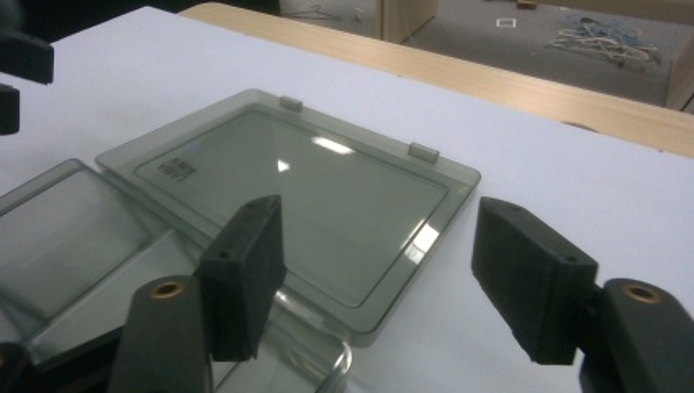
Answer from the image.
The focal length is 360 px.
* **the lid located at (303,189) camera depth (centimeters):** 23
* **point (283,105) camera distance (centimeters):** 29
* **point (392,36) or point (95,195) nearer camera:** point (95,195)
